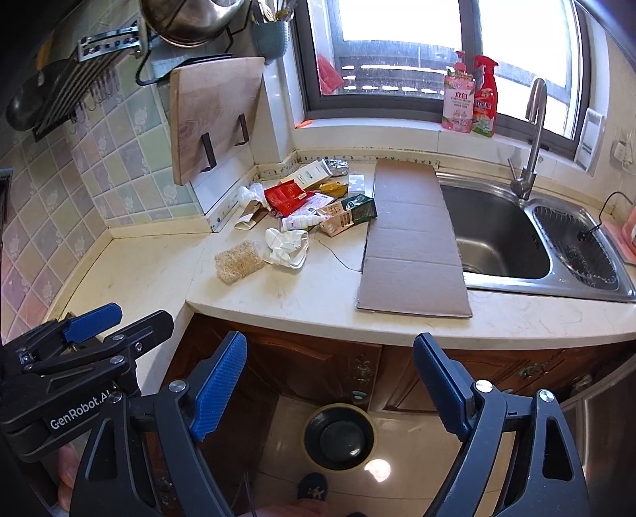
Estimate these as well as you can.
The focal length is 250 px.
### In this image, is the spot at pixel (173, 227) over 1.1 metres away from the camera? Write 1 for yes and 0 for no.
0

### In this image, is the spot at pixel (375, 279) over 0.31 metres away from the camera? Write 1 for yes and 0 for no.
1

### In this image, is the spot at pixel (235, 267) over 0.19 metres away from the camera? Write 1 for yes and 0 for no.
1

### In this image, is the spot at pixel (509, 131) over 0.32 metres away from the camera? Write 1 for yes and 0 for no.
1

